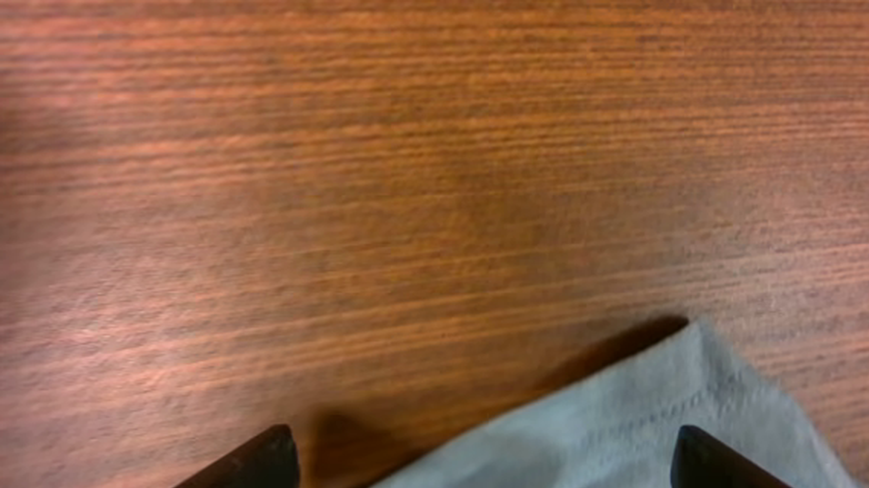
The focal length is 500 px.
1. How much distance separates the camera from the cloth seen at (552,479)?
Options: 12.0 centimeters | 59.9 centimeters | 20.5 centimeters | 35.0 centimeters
12.0 centimeters
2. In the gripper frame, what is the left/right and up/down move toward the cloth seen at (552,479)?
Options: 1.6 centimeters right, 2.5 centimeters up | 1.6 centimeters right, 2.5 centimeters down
1.6 centimeters right, 2.5 centimeters down
